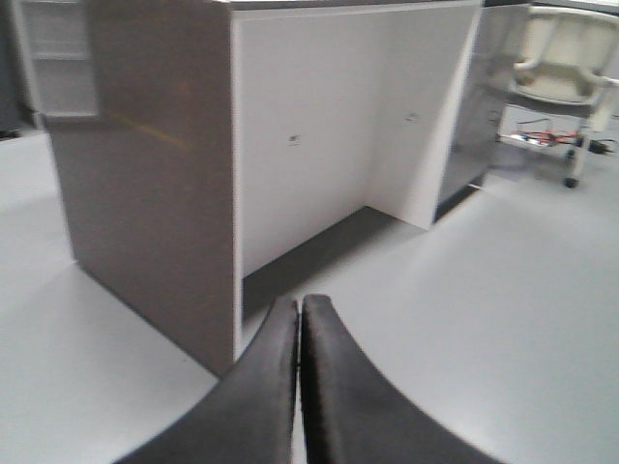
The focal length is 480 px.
* **Euclidean distance pixel [73, 173] to pixel [149, 352] (metres):** 0.56
* **distance between pixel [594, 285] and pixel [434, 238] (metres):** 0.58
* **pixel [73, 173] camera distance (metres):** 1.41
* **depth at pixel [149, 352] (metres):** 1.32
